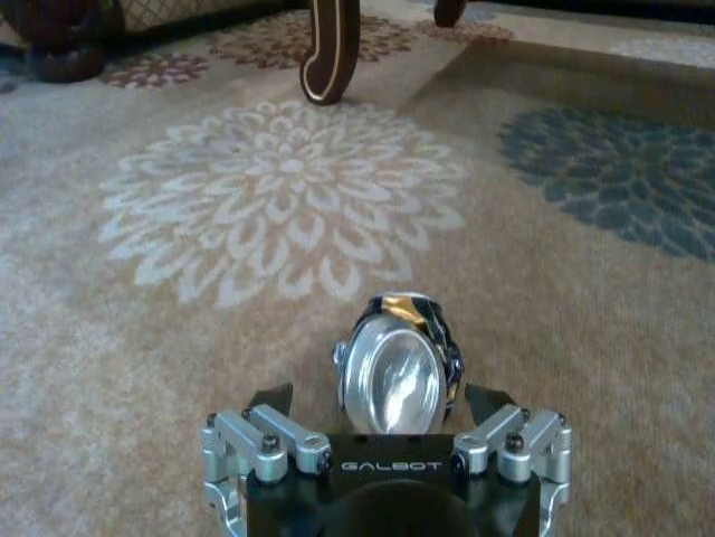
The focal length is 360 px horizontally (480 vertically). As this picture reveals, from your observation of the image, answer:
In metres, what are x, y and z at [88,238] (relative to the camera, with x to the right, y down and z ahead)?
(-0.280, -0.027, 0.371)

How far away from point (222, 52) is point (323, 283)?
752 millimetres

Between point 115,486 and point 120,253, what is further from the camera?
point 120,253

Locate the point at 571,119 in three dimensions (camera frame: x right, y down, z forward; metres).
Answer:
(0.355, -0.195, 0.602)

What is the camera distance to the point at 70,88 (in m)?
0.694

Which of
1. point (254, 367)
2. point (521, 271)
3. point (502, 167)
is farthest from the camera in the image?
point (502, 167)

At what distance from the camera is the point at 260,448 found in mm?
125

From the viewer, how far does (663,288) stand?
0.324m

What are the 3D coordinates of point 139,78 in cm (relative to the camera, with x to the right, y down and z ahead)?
(-45.4, -30.1, 73.8)

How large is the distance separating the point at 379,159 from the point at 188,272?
0.890 feet

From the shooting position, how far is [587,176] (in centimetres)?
46.8

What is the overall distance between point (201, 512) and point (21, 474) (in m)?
0.114

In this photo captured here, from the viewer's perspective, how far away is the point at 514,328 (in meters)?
0.293

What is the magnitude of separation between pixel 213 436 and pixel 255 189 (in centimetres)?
32.5

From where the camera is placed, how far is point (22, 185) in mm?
448

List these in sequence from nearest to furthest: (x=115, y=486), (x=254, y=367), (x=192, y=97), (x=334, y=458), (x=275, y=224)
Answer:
1. (x=334, y=458)
2. (x=115, y=486)
3. (x=254, y=367)
4. (x=275, y=224)
5. (x=192, y=97)

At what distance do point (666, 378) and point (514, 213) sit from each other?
0.620 ft

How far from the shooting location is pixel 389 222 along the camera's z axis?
394mm

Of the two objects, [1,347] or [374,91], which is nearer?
[1,347]

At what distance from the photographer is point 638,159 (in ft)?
1.646

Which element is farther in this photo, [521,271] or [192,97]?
[192,97]

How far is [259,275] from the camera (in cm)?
33.4

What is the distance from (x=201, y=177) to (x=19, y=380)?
0.254 m
